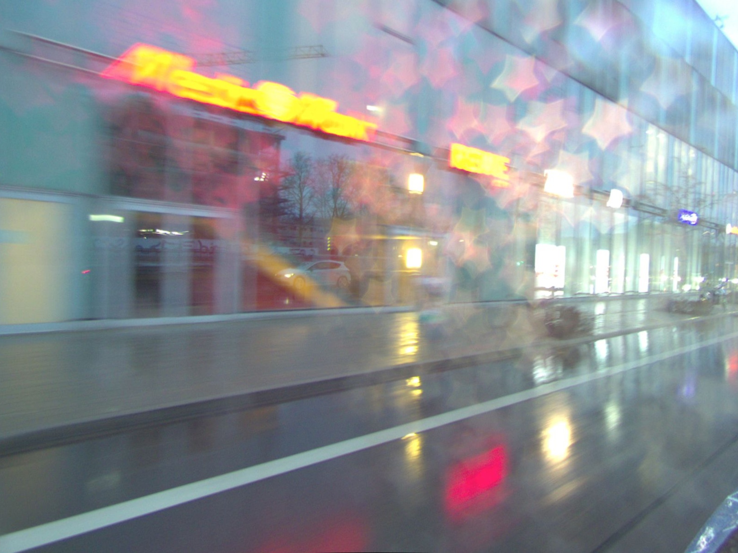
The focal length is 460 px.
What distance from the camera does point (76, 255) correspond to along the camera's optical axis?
27.5 feet

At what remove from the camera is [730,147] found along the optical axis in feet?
106

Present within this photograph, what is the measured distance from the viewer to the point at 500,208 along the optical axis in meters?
16.1

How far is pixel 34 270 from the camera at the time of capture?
802cm

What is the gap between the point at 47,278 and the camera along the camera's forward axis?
8.14 m

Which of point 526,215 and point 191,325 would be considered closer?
point 191,325

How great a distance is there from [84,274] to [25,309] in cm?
103

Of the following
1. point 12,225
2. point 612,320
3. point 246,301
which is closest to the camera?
point 12,225

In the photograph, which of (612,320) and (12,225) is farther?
(612,320)

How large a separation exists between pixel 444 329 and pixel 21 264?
794cm

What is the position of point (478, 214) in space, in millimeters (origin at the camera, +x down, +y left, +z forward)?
(-2023, -3710, 15398)

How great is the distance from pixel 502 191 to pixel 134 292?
12.3 meters

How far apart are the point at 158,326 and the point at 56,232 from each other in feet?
7.89

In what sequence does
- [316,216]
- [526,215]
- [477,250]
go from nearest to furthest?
[316,216]
[477,250]
[526,215]

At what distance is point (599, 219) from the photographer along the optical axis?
20886 millimetres

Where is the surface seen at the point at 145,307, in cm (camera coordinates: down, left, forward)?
(58, 443, 913)

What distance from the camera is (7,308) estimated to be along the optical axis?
25.6 ft

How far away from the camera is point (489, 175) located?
15694mm

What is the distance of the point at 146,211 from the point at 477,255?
10359 mm

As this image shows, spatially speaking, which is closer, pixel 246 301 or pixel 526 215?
pixel 246 301

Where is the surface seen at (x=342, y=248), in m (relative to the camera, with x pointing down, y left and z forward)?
(-2.17, 2.12, 36.75)

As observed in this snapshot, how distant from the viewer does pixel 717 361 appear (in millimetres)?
8006

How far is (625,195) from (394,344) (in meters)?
18.6
